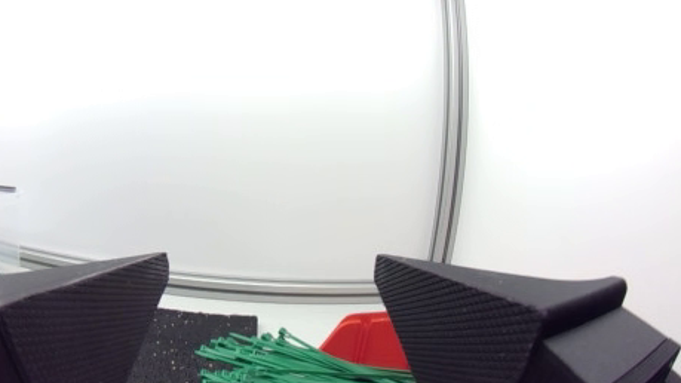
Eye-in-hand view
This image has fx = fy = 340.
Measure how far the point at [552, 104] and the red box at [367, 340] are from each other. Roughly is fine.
40 centimetres

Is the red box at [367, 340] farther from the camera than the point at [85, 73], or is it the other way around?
the point at [85, 73]

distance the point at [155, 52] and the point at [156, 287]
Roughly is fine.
61 centimetres

